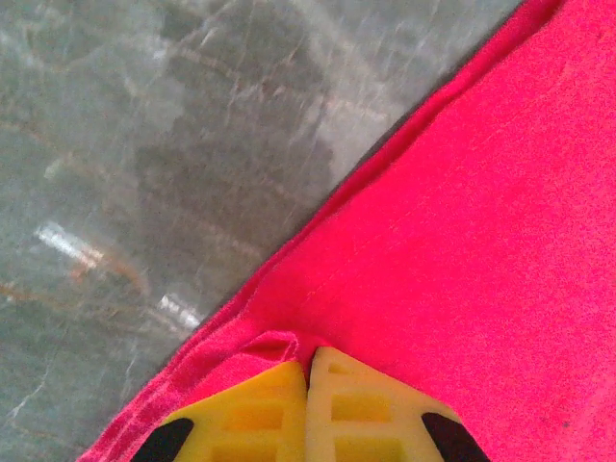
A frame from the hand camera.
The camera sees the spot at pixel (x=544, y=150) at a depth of ten centimetres.
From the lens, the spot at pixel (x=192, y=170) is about nine centimetres away.
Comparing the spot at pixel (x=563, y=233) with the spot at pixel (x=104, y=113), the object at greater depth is the spot at pixel (x=563, y=233).
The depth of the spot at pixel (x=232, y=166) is nine centimetres.
